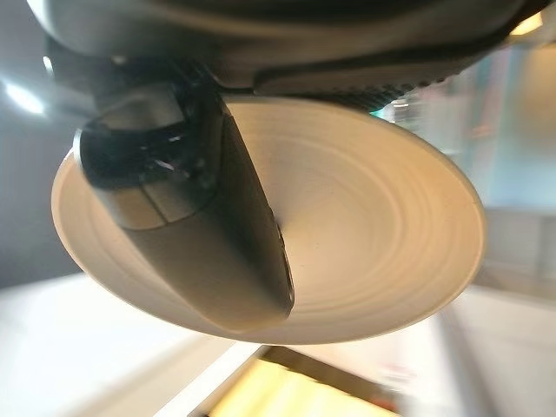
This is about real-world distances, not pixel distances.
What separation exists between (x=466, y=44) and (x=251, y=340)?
0.664ft

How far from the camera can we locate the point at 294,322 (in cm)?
19.2

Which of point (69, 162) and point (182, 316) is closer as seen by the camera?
point (69, 162)

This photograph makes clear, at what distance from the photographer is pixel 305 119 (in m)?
0.09

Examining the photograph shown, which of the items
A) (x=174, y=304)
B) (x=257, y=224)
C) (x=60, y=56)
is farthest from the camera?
(x=174, y=304)

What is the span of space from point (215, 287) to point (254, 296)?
1.2cm

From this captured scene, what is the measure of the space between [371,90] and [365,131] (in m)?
0.02

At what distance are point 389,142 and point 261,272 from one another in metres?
0.06

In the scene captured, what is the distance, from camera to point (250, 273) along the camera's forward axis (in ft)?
0.23

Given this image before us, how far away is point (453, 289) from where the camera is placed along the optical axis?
130 millimetres

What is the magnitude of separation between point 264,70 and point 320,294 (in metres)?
0.14

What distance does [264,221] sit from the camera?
7.3cm

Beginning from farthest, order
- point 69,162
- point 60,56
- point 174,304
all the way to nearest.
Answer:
1. point 174,304
2. point 69,162
3. point 60,56

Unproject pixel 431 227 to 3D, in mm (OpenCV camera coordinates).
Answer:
(70, 4, 120)

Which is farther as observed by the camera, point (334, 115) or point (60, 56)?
point (334, 115)

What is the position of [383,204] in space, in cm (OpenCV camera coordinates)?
(4.8, -0.6, 11.9)

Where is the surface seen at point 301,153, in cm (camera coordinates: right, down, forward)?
(0.9, -2.5, 10.4)

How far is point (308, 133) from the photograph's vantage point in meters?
0.09

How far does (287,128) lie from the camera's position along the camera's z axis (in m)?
0.09

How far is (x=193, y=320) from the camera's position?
0.593ft

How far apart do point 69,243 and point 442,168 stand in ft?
0.59

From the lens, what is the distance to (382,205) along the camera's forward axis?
0.389 ft

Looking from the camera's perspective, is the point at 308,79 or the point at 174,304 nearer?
the point at 308,79
